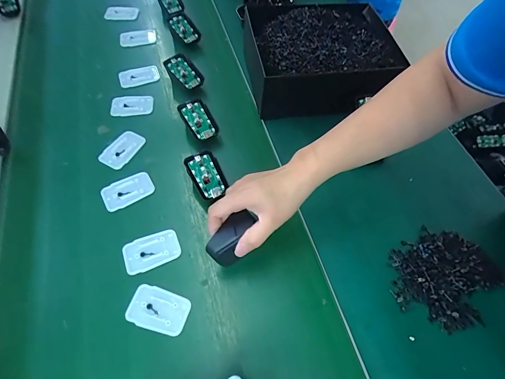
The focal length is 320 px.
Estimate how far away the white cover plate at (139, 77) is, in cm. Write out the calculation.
Endpoints: (119, 81), (159, 73)
Real size ≈ 7.5 cm
Size in pixels = √((159 - 119)² + (81 - 73)²) = 41 px
Distance = focal length × real size / size in pixels = 320 × 7.5 / 41 = 58.5 cm
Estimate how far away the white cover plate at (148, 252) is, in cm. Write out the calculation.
Endpoints: (123, 261), (179, 242)
Real size ≈ 7.6 cm
Size in pixels = √((179 - 123)² + (261 - 242)²) = 59 px
Distance = focal length × real size / size in pixels = 320 × 7.6 / 59 = 41.2 cm
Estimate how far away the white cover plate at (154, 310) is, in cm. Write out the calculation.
Endpoints: (131, 300), (186, 321)
Real size ≈ 7.0 cm
Size in pixels = √((186 - 131)² + (321 - 300)²) = 59 px
Distance = focal length × real size / size in pixels = 320 × 7.0 / 59 = 38.0 cm
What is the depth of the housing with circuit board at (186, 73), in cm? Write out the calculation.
Endpoints: (169, 57), (200, 85)
Real size ≈ 7.4 cm
Size in pixels = √((200 - 169)² + (85 - 57)²) = 42 px
Distance = focal length × real size / size in pixels = 320 × 7.4 / 42 = 56.4 cm
